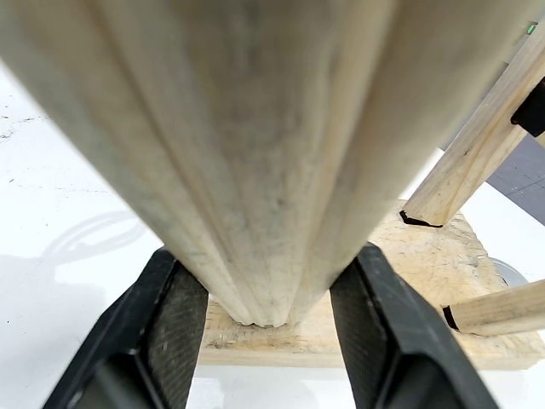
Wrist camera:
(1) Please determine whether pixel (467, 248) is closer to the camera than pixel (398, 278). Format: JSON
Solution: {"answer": false}
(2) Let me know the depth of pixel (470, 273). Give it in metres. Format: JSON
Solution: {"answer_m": 0.180}
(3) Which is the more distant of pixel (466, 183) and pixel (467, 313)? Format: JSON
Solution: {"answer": "pixel (466, 183)"}
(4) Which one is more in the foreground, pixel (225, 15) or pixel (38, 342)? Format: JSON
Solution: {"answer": "pixel (225, 15)"}
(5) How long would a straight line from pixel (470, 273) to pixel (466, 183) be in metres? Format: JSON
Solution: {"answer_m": 0.068}
